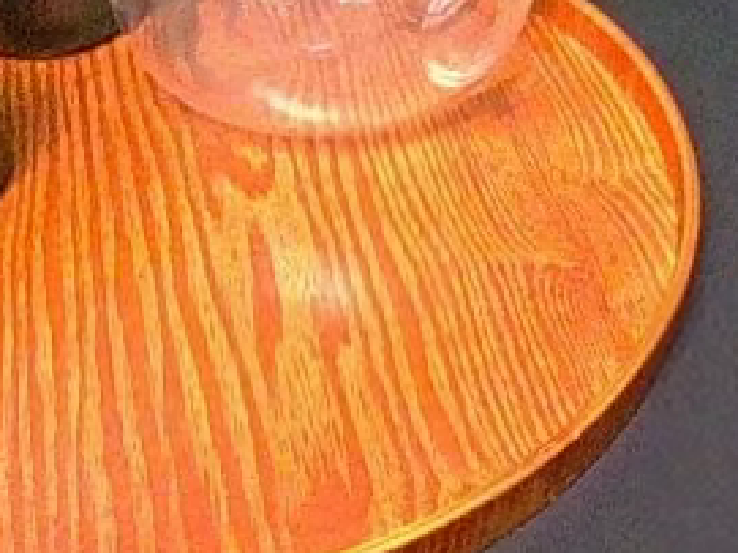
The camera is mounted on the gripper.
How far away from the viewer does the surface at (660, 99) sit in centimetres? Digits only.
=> 35.4
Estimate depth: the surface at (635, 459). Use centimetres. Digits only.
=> 26.7
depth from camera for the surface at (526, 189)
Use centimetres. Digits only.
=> 34.3
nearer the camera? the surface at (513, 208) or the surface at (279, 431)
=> surface at (279, 431)
